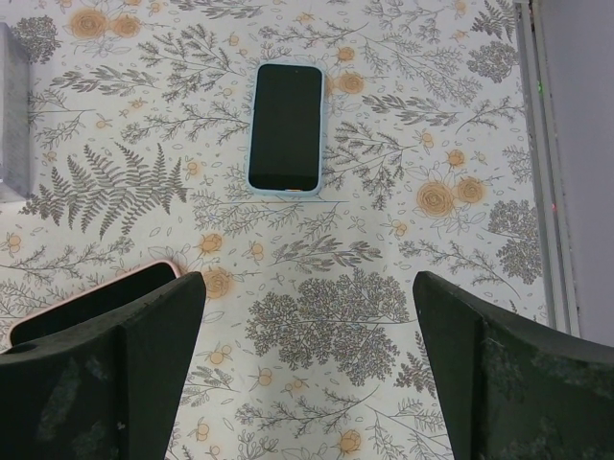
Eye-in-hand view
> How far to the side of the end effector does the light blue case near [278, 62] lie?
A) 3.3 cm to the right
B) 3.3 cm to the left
B) 3.3 cm to the left
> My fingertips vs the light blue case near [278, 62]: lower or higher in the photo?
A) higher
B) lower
B) lower
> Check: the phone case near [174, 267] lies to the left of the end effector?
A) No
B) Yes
B) Yes
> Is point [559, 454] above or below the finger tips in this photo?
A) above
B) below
B) below
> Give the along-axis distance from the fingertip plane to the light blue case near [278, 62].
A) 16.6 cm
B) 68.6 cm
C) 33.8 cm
C) 33.8 cm
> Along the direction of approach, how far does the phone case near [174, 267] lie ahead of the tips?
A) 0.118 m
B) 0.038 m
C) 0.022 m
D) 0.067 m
A) 0.118 m
